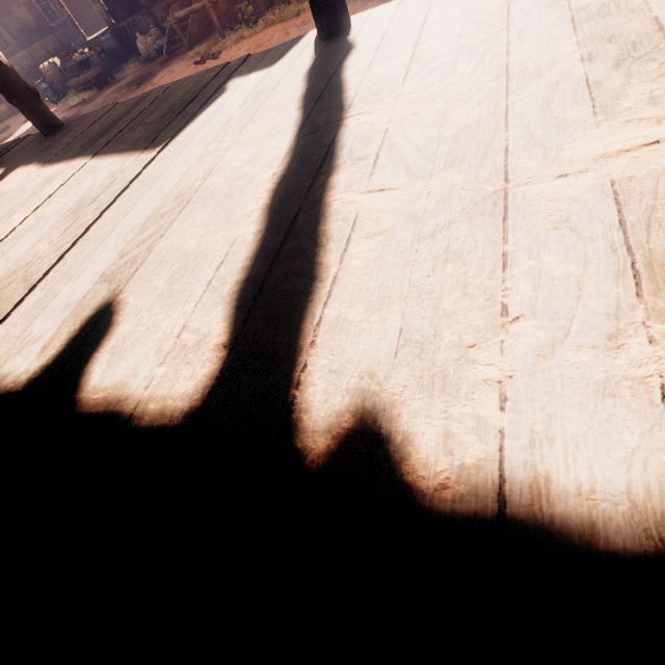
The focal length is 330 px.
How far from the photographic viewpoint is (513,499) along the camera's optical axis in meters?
0.60

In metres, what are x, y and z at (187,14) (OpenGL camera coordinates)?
(-3.96, 8.70, -9.09)

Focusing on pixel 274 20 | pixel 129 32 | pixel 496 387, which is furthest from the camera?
pixel 129 32

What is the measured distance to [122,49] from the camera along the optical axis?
1311 cm

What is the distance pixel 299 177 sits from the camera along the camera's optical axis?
1.50m

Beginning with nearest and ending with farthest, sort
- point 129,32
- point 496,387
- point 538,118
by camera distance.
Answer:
1. point 496,387
2. point 538,118
3. point 129,32

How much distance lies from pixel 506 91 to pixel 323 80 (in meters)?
1.24

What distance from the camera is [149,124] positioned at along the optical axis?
9.68ft

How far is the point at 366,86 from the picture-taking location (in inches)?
72.8

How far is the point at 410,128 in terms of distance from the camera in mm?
1443

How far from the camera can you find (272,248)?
1.25 m

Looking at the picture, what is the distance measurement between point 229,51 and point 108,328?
1036cm

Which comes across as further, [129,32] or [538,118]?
[129,32]

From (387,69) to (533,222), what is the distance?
61.0 inches

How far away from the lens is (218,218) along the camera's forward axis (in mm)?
1527

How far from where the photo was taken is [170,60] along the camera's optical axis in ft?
34.6

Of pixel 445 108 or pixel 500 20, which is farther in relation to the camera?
pixel 500 20

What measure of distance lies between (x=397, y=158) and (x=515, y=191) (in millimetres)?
509

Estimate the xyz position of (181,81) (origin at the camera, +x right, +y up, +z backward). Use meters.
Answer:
(-1.60, 2.66, -3.53)

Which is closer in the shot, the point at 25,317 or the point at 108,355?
the point at 108,355

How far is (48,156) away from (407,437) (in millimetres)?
4766

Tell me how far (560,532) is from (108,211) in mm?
2584

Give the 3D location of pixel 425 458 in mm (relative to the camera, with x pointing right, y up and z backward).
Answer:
(191, -260, -685)
